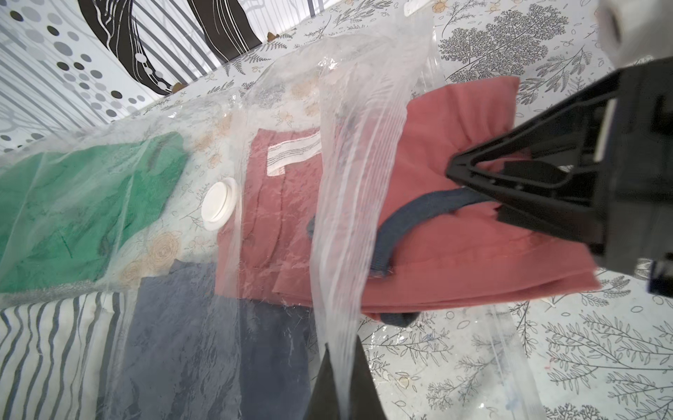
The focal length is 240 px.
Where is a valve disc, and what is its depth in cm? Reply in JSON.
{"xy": [219, 204], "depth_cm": 23.5}
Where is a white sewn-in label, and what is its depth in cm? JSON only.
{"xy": [293, 153], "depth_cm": 25.3}
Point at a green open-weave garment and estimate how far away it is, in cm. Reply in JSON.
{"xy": [73, 204], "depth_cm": 28.4}
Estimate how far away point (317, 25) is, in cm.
35.9
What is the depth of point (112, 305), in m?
0.258
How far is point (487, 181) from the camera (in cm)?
13.0
